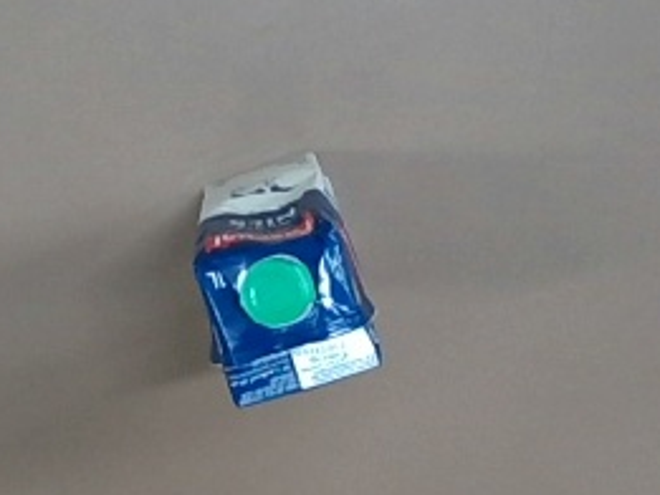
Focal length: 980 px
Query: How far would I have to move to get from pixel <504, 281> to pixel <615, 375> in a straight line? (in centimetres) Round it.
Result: 10 centimetres.
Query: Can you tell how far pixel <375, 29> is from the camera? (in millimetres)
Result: 617 millimetres.
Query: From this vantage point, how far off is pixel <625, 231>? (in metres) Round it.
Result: 0.66 metres.
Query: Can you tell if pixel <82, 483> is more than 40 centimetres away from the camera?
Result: Yes.
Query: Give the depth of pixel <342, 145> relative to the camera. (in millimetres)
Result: 630 millimetres.
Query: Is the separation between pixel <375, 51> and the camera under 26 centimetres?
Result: No.
